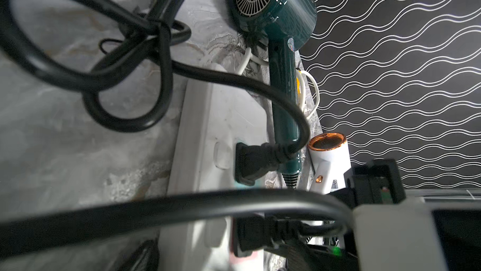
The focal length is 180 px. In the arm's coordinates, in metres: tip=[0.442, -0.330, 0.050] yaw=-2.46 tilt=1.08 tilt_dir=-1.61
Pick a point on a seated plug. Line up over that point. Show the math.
Seated plug: at (251, 162)
Spot straight below the gripper: (216, 248)
Offset right in the image ≈ 0.021 m
Offset up in the image ≈ 0.048 m
Image right, in the arm's axes = (cos(yaw), sin(yaw)) = (cos(-2.46), sin(-2.46)) = (-0.777, -0.630)
Image up, in the arm's axes = (-sin(yaw), cos(yaw)) = (0.630, -0.777)
Move = offset right · image right + offset up · image up = 0.021 · (-0.777, -0.630) + 0.048 · (0.630, -0.777) = (0.014, -0.051) m
Goal = tip + move = (0.442, -0.330) + (0.014, -0.051) = (0.456, -0.381) m
Length of the move = √(0.014² + (-0.051)²) = 0.053 m
Lined up before the move (within 0.02 m)? 0.053 ≥ 0.02, so no
